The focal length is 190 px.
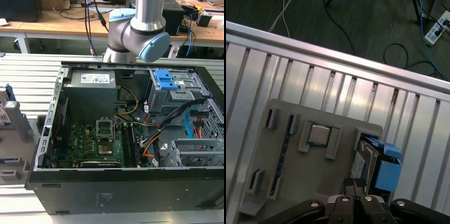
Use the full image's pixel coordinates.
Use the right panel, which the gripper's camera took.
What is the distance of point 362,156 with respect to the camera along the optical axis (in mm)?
243

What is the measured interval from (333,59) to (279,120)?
14.6 centimetres

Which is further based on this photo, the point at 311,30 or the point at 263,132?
the point at 311,30

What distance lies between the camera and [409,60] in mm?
1185

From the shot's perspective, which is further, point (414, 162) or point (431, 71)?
point (431, 71)

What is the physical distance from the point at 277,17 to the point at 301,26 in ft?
0.537

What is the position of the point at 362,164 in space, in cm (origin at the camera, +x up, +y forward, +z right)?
(-6.4, 22.5, 3.1)

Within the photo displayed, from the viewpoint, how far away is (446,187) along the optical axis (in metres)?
0.330

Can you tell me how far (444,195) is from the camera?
12.95 inches

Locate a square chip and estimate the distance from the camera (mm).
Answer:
[319,133], 315 mm

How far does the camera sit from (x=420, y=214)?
0.097 m

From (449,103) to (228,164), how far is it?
41.8 centimetres

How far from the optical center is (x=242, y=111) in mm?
335

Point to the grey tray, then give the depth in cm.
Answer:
(316, 173), 32.1 cm

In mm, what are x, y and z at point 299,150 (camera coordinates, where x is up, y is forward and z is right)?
(-64, 313, -64)

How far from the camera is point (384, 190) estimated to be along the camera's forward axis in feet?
0.576

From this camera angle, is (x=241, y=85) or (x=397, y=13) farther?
(x=397, y=13)

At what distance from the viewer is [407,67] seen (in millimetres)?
1185

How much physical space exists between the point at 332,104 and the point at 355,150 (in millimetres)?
90

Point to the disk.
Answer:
(363, 161)
